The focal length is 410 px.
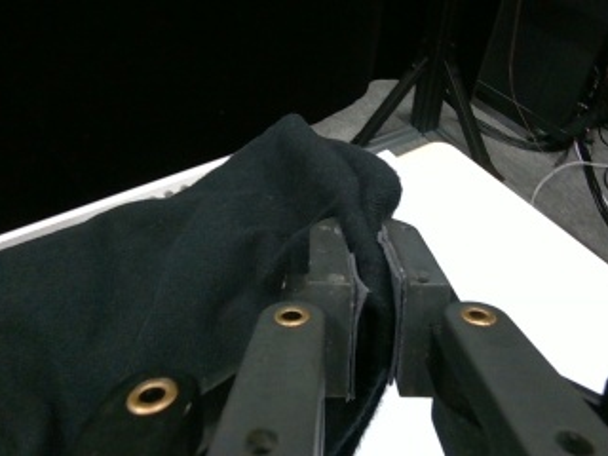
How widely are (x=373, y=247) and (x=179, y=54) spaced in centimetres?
110.6

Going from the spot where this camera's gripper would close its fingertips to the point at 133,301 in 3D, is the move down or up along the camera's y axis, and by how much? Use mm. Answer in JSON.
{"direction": "down", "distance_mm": 23}

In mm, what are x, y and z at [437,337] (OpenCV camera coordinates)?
(24, 19, 72)

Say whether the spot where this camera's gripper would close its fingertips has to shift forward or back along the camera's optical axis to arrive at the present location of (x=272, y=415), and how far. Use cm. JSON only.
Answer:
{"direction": "back", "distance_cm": 6.2}

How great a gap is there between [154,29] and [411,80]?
0.826 m

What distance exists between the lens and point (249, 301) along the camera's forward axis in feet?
0.496

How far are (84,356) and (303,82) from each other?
127.9cm

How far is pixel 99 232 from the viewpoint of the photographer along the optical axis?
18.7cm

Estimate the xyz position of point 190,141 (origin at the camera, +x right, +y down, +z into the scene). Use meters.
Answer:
(-0.329, -0.254, 1.228)

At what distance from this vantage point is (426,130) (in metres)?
1.556

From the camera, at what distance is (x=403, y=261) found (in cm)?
8.6

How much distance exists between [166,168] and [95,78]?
318mm

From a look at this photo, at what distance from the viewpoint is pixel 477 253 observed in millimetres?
406

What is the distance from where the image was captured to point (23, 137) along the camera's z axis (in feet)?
3.189

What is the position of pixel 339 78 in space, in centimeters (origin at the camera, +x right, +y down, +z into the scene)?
(12.3, -51.3, 141.3)

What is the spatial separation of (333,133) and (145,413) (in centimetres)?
154.0

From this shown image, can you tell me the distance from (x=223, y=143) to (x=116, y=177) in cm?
32.4

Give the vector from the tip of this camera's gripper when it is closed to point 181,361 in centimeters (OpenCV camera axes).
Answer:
(-5.5, 3.8, 2.6)

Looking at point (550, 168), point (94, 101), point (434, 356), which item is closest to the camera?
point (434, 356)

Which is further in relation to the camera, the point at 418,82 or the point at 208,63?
the point at 418,82

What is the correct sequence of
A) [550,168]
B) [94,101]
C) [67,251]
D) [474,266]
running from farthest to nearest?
[550,168]
[94,101]
[474,266]
[67,251]

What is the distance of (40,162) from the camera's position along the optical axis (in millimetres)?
1025

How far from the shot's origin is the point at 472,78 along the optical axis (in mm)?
1436

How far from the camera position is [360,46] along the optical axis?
4.510 ft

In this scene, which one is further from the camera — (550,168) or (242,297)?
(550,168)

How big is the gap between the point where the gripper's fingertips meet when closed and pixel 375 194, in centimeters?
3.3
